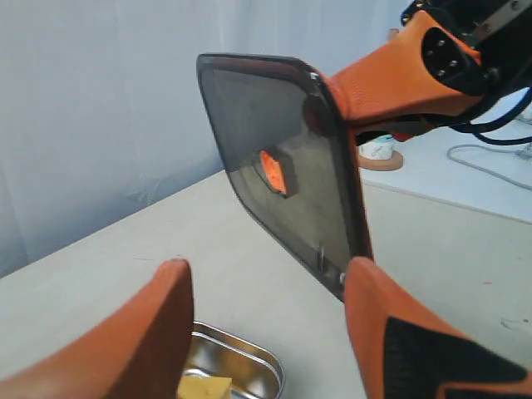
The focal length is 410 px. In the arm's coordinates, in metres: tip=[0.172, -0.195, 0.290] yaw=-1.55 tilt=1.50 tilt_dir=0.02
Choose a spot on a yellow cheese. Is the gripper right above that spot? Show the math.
Yellow cheese: at (193, 386)
Where the gripper would land: below the image
Error right in the image ~ -0.059 m
Error up in the image ~ 0.198 m
Image right, in the arm's axes = (cos(yaw), sin(yaw)) = (cos(-1.55), sin(-1.55)) = (0.021, -1.000)
Image up, in the arm's axes = (-sin(yaw), cos(yaw)) = (1.000, 0.021)
Move = error right * image right + error up * image up = -0.059 * (0.021, -1.000) + 0.198 * (1.000, 0.021) = (0.197, 0.063) m
New position = tip + move = (0.172, -0.195) + (0.197, 0.063) = (0.369, -0.132) m
Distance to move = sqrt(0.197**2 + 0.063**2) = 0.207 m
Lined up (within 0.02 m)? 0.207 >= 0.02, so no
